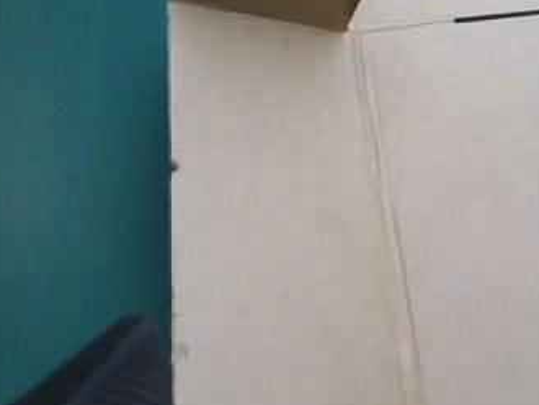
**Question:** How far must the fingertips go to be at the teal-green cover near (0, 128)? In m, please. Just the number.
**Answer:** 0.348

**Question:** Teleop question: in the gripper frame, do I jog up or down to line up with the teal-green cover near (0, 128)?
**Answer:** down

